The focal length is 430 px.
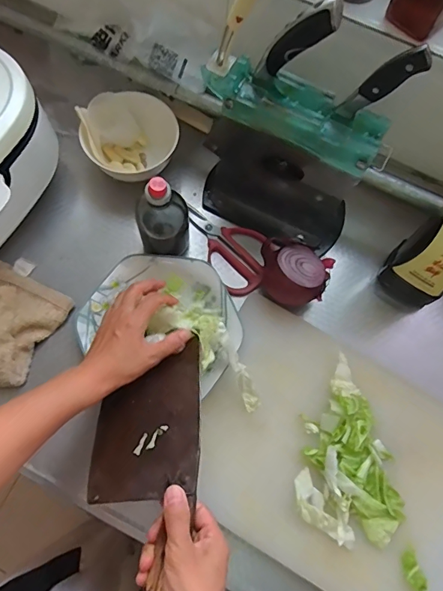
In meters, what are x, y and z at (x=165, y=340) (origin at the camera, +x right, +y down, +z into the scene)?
(-0.064, 0.052, 0.497)

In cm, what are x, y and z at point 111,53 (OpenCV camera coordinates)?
(-14.8, -32.7, 58.4)

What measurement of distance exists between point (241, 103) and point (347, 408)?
381 mm

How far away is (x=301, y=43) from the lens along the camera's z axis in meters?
0.416

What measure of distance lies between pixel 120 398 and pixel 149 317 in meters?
0.097

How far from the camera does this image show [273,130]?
49.6 cm

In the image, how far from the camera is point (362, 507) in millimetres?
514

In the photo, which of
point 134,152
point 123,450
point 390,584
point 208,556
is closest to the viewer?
point 208,556

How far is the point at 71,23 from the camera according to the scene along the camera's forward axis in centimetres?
60.2

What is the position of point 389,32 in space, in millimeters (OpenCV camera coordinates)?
(185, -289, 475)

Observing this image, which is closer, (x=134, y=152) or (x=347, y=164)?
(x=347, y=164)

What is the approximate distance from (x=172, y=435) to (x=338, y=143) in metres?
0.354

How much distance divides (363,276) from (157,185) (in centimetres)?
33.9

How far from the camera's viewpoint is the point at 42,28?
61.1 cm

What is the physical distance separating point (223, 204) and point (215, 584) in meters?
0.479

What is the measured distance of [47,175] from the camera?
1.922ft

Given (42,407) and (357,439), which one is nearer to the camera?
(42,407)

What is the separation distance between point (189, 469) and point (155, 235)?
293 mm

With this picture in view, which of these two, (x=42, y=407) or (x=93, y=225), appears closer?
(x=42, y=407)

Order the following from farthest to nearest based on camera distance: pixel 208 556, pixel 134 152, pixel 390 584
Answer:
pixel 134 152, pixel 390 584, pixel 208 556

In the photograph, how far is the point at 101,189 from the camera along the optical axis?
0.700m

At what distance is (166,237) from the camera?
0.570m

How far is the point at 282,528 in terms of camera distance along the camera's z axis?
1.714ft
